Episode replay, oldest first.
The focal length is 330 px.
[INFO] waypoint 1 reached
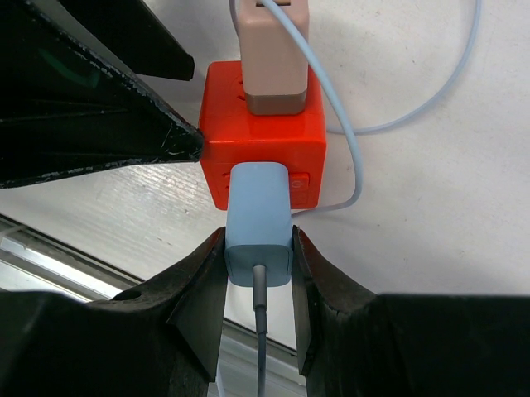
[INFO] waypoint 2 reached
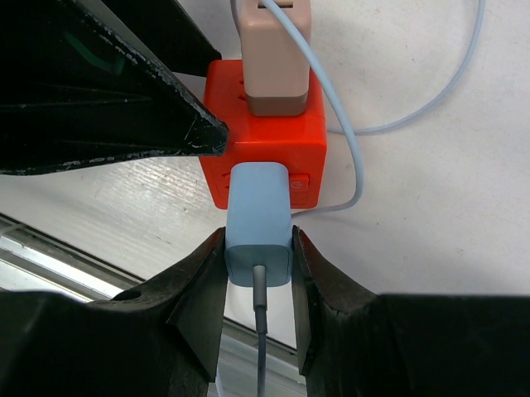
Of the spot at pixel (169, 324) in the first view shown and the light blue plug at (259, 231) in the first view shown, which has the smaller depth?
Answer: In the comparison between the spot at pixel (169, 324) in the first view shown and the light blue plug at (259, 231) in the first view shown, the closer to the camera is the spot at pixel (169, 324) in the first view shown.
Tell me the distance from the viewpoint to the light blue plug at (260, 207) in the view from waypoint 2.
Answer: The light blue plug at (260, 207) in the view from waypoint 2 appears at a camera distance of 13 cm.
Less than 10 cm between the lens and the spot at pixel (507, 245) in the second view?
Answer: no
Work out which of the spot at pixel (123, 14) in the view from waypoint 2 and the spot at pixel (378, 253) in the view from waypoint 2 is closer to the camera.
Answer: Between the spot at pixel (123, 14) in the view from waypoint 2 and the spot at pixel (378, 253) in the view from waypoint 2, the one more in the foreground is the spot at pixel (123, 14) in the view from waypoint 2.
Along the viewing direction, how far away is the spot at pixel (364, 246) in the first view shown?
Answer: The estimated depth of the spot at pixel (364, 246) in the first view shown from the camera is 23 cm.
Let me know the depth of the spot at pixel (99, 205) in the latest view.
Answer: The depth of the spot at pixel (99, 205) in the latest view is 23 cm.
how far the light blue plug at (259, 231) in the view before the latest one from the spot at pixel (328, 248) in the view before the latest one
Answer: Measured point to point, the light blue plug at (259, 231) in the view before the latest one and the spot at pixel (328, 248) in the view before the latest one are 12 cm apart.
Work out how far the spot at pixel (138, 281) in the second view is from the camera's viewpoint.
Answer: The distance between the lens and the spot at pixel (138, 281) in the second view is 24 cm.
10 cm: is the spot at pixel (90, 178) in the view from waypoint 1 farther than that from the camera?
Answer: yes
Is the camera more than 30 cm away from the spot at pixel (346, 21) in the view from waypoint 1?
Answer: no
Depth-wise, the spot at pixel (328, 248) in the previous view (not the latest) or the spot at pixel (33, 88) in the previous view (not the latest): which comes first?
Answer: Comparing how far the spot at pixel (328, 248) in the previous view (not the latest) and the spot at pixel (33, 88) in the previous view (not the latest) are from the camera, the nearer is the spot at pixel (33, 88) in the previous view (not the latest).
